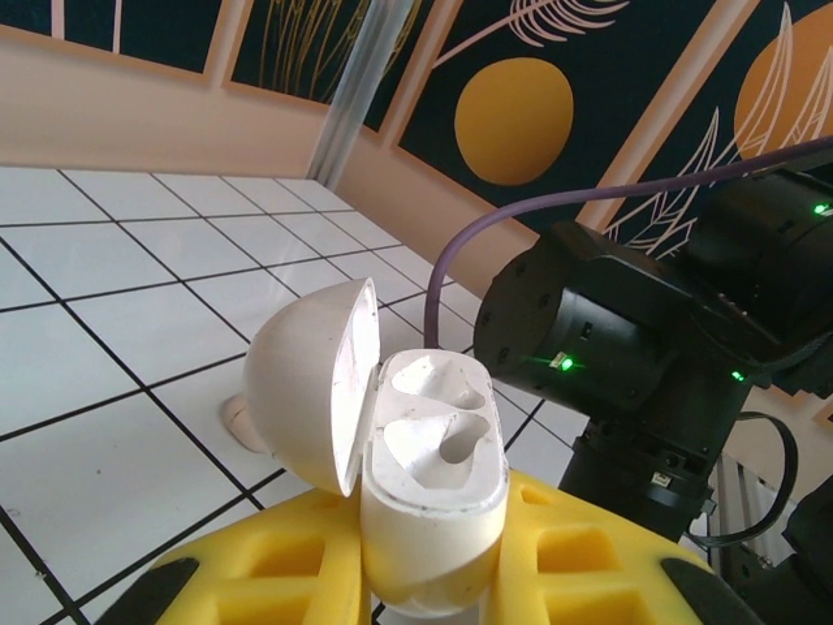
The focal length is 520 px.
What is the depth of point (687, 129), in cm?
64.2
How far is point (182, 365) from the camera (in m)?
0.367
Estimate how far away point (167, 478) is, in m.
0.289
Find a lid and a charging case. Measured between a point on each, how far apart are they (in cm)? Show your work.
Lid: at (314, 357), depth ≈ 6.9 cm
Charging case: at (411, 419), depth ≈ 7.6 cm
Gap in the image plane ≈ 1.6 cm
Depth gap = 7.6 - 6.9 = 0.7 cm
Total distance = sqrt(gap in the image plane^2 + depth gap^2) = sqrt(1.6^2 + 0.7^2) = 1.7 cm
